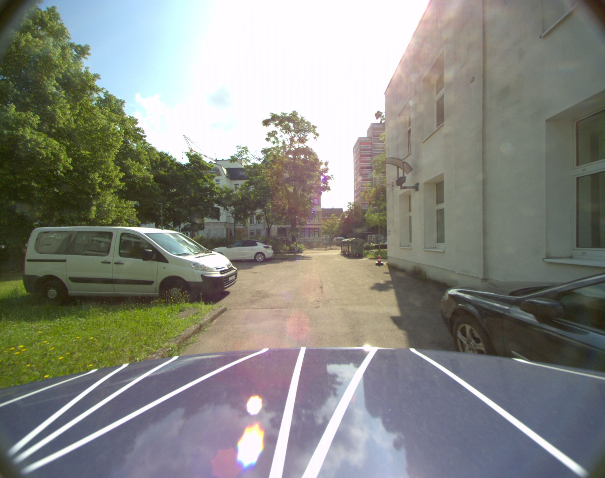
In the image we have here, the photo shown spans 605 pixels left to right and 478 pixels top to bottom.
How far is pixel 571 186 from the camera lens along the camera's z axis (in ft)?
10.3

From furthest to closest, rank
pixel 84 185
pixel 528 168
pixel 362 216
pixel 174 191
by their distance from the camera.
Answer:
pixel 362 216, pixel 174 191, pixel 84 185, pixel 528 168

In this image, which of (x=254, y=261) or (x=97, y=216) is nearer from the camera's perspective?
(x=97, y=216)

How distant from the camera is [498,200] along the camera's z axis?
425 cm

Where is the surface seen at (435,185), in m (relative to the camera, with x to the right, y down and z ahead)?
(3.97, -1.69, 6.39)

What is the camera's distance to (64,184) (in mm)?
9603

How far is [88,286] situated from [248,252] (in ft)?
27.8

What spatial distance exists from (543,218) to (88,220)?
616 inches

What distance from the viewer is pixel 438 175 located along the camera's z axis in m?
6.45

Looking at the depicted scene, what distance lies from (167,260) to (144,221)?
19.8 m

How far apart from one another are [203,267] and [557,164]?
6.90 metres

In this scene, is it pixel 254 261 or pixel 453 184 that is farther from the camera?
pixel 254 261

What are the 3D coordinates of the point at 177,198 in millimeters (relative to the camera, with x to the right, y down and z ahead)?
(-12247, -4200, 20658)

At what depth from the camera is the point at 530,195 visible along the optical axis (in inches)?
143

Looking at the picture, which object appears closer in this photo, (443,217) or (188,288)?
(188,288)

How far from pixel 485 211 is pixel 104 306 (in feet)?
28.7

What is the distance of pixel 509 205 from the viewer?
405cm

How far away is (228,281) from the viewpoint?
18.2 ft

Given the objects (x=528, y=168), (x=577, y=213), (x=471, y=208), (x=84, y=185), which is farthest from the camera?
(x=84, y=185)

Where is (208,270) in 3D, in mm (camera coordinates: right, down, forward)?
(-2308, 705, 5159)

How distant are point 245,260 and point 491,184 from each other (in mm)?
11665

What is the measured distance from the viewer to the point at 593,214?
9.54ft

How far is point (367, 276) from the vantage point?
30.4 feet
